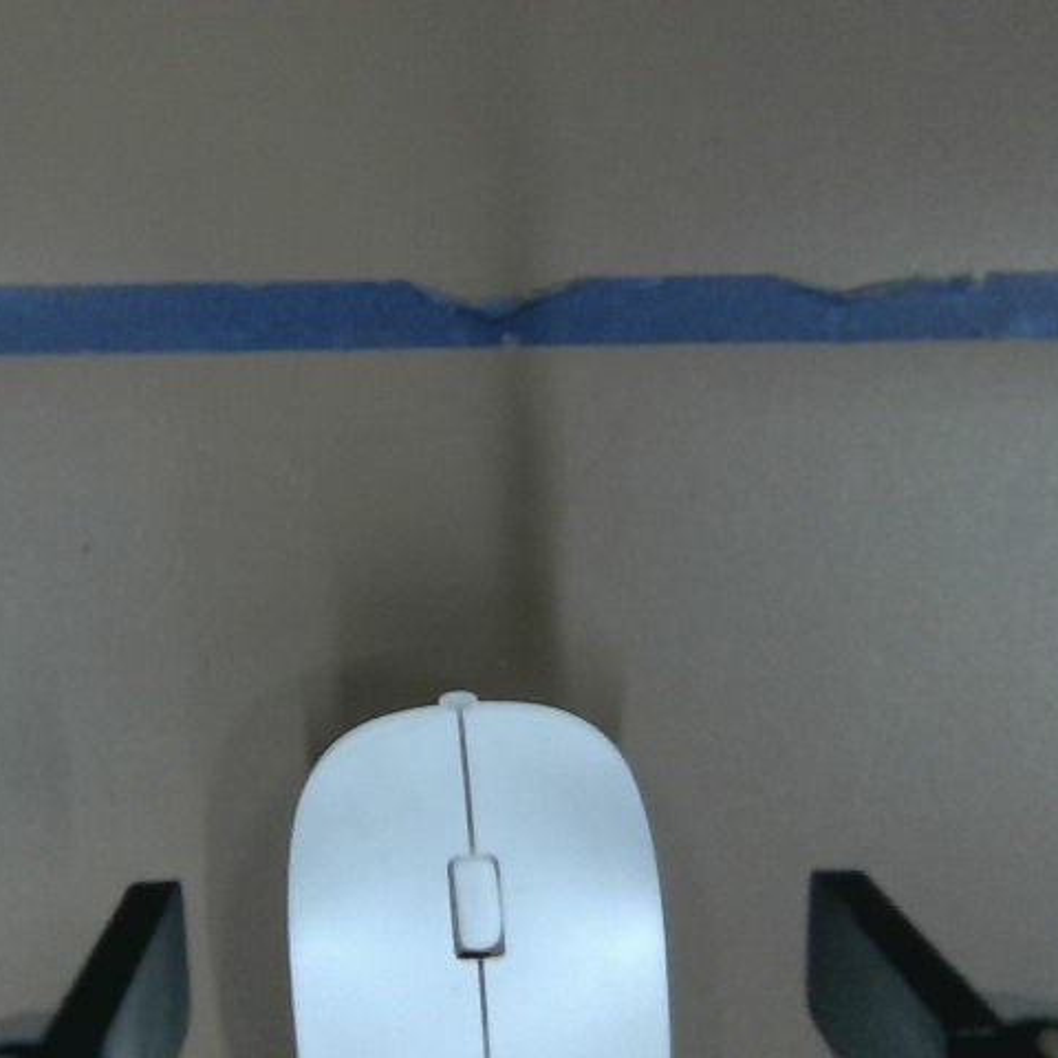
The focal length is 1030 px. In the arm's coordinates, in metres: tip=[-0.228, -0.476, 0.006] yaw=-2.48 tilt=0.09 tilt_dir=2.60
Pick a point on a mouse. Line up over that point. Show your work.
Mouse: pixel (474, 880)
Going straight down, the gripper lands at: (489, 898)
Gap right in the picture ≈ -0.002 m
Gap up in the picture ≈ 0.008 m
Picture right, in the arm's axes = (cos(yaw), sin(yaw)) = (cos(-2.48), sin(-2.48)) = (-0.789, -0.614)
Picture up, in the arm's axes = (-sin(yaw), cos(yaw)) = (0.614, -0.789)
Move = gap right × picture right + gap up × picture up = -0.002 × (-0.789, -0.614) + 0.008 × (0.614, -0.789) = (0.006, -0.005) m
New position = tip + move = (-0.228, -0.476) + (0.006, -0.005) = (-0.222, -0.481) m
Length of the move = √(0.006² + (-0.005)²) = 0.008 m
Already lined up (within 0.02 m)? 0.008 < 0.02, so yes
